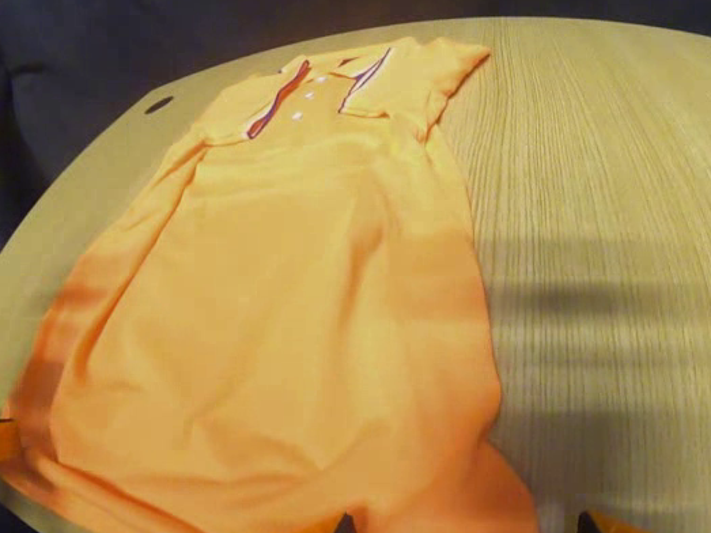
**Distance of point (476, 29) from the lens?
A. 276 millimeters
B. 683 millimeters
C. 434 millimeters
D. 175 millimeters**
C. 434 millimeters

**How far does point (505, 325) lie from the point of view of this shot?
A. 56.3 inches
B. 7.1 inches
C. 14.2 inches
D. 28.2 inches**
B. 7.1 inches

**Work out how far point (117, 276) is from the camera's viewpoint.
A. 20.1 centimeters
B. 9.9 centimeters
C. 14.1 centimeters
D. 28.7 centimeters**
D. 28.7 centimeters

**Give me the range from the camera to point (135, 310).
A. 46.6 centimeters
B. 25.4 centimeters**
B. 25.4 centimeters

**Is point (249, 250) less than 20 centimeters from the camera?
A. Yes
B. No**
B. No

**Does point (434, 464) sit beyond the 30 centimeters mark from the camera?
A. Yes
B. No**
B. No

